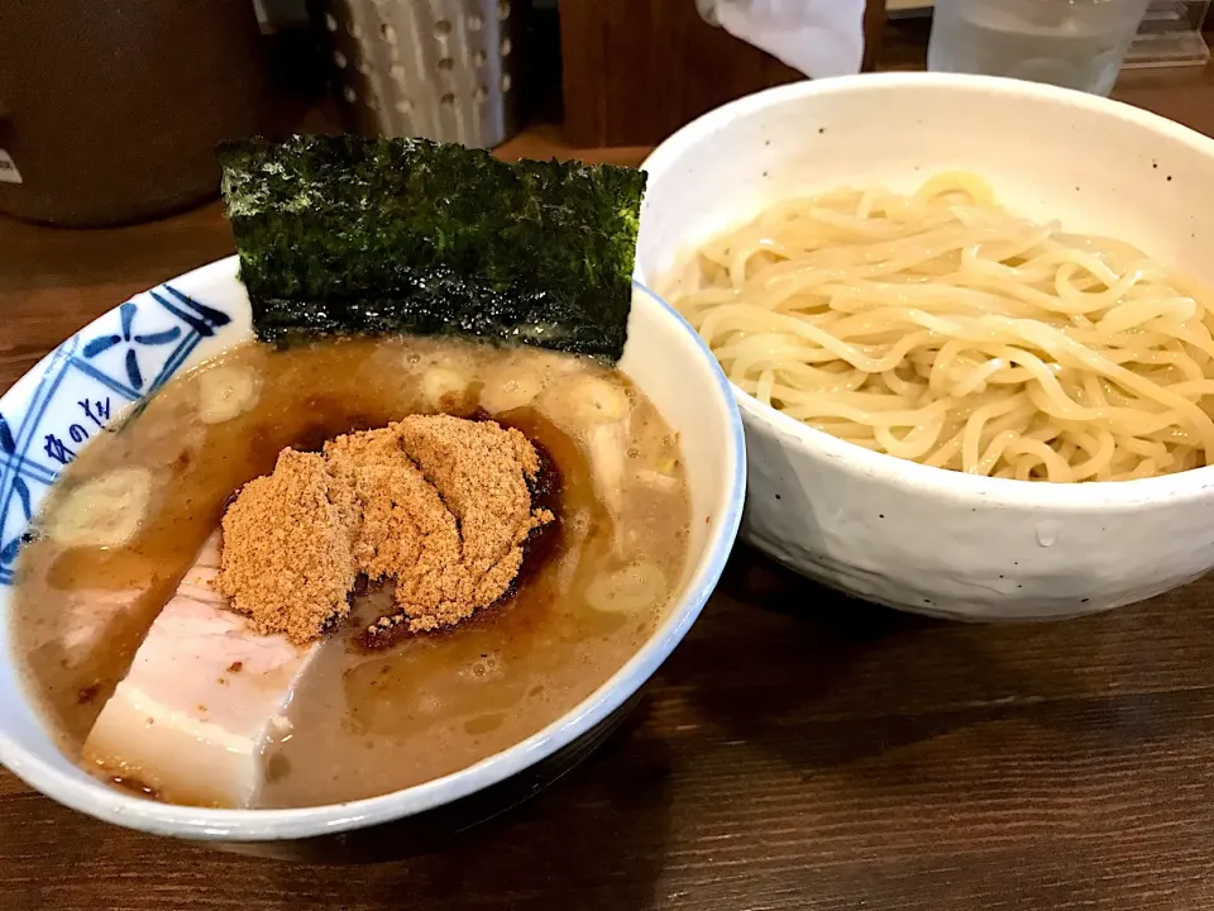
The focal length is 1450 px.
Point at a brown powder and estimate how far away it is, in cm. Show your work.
Pixel: (385, 526)
Endpoints: (223, 570), (534, 476)
Apparent size = sqrt((534 - 223)^2 + (570 - 476)^2) = 325 px
Actual size: about 6.8 cm
Depth = focal length * actual size / apparent size = 1450 * 6.8 / 325 = 30.3 cm
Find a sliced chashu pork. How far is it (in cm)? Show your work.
Pixel: (199, 699)
Endpoints: (161, 792), (219, 537)
Apparent size = sqrt((219 - 161)^2 + (792 - 537)^2) = 262 px
Actual size: about 5.1 cm
Depth = focal length * actual size / apparent size = 1450 * 5.1 / 262 = 28.2 cm
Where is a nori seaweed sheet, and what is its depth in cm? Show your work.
Pixel: (431, 242)
Endpoints: (230, 219), (632, 261)
Apparent size = sqrt((632 - 230)^2 + (261 - 219)^2) = 404 px
Actual size: about 9.4 cm
Depth = focal length * actual size / apparent size = 1450 * 9.4 / 404 = 33.7 cm
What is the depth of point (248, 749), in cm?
27.5
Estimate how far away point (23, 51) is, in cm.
41.9
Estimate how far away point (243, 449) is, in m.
0.332
